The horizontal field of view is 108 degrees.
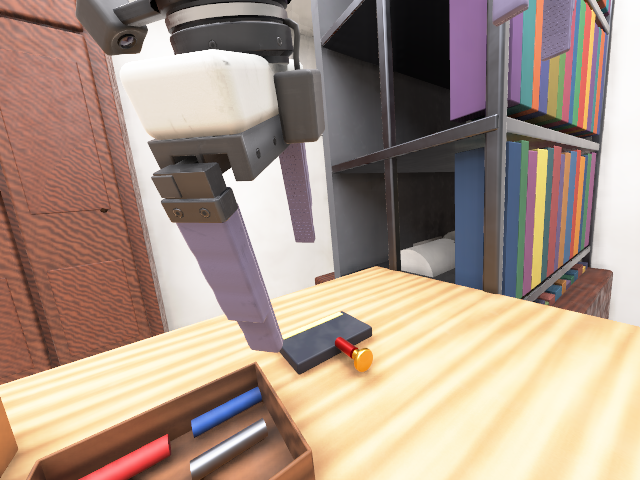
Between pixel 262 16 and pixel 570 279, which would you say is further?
pixel 570 279

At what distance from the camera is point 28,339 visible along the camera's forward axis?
1158 mm

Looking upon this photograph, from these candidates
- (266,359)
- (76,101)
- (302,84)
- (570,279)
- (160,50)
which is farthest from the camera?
(160,50)

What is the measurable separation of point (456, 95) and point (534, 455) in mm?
637

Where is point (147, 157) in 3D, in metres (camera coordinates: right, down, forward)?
(-1.304, -0.624, 1.760)

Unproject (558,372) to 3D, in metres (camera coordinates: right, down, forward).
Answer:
(0.284, 0.158, 0.277)

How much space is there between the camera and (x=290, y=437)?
0.670 ft

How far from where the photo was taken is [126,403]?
0.960ft

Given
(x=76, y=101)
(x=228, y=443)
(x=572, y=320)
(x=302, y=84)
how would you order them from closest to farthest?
1. (x=302, y=84)
2. (x=228, y=443)
3. (x=572, y=320)
4. (x=76, y=101)

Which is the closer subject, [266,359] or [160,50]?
[266,359]

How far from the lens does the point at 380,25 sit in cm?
61.5

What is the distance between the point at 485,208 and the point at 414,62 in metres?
0.824

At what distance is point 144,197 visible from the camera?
5.805 ft

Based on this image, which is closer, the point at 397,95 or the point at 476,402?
the point at 476,402

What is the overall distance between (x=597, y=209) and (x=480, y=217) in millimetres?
984

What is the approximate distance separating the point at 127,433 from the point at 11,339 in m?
1.625

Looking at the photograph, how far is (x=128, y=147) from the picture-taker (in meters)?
1.526

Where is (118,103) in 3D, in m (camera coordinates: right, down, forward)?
(-1.250, -0.847, 1.445)

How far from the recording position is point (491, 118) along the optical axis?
0.445 metres

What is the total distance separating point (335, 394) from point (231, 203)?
10.61 inches

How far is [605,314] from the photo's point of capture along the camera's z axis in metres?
0.954

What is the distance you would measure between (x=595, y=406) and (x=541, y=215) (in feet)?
1.824

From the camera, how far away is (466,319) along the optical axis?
16.08 inches
